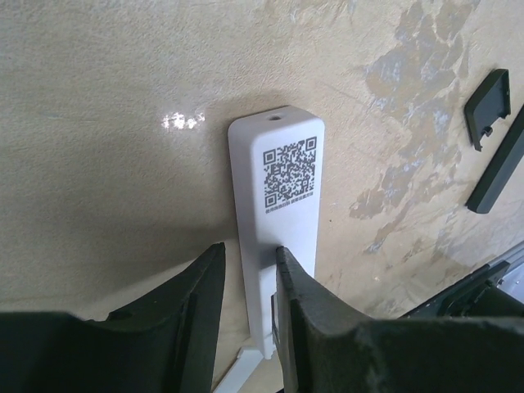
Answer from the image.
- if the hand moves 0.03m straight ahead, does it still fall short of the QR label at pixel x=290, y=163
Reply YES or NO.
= NO
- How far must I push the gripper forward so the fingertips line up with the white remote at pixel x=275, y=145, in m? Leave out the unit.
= 0.011
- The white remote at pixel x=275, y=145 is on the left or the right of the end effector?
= right
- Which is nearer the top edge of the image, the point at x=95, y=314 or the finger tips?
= the finger tips
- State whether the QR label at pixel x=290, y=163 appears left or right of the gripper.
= right
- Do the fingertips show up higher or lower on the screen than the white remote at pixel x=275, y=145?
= lower
